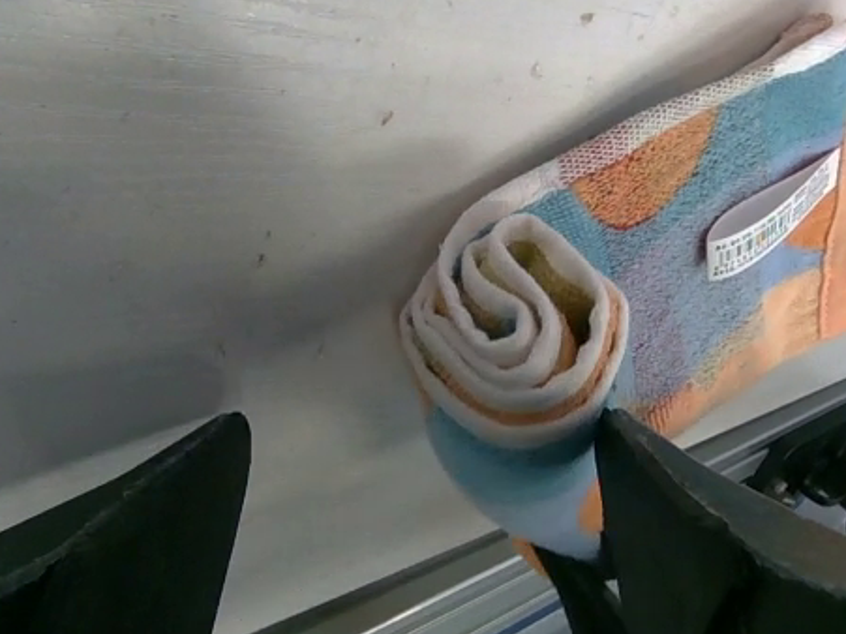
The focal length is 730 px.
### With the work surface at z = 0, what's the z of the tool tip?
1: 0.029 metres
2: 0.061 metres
1

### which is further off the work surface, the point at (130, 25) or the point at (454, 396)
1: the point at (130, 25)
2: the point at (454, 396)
2

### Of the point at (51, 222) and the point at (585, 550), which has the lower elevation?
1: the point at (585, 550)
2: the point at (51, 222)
2

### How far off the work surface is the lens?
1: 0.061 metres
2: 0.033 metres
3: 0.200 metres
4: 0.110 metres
4

